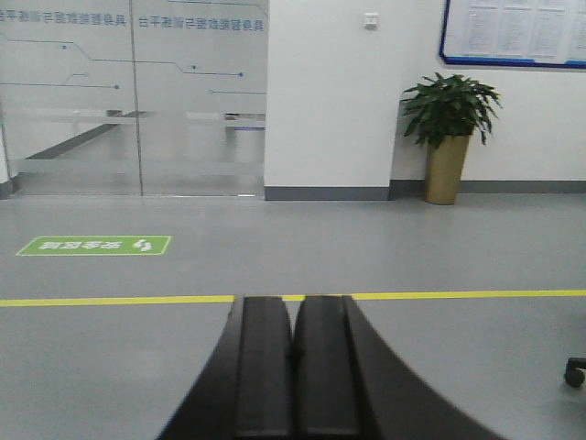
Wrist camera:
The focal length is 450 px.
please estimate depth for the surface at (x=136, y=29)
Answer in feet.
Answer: about 9.8 feet
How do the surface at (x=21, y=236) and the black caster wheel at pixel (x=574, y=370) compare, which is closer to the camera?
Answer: the black caster wheel at pixel (x=574, y=370)
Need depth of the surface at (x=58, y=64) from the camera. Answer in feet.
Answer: about 9.9 feet
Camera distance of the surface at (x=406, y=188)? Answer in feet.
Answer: about 11.7 feet
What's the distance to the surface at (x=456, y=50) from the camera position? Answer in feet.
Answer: about 11.0 feet
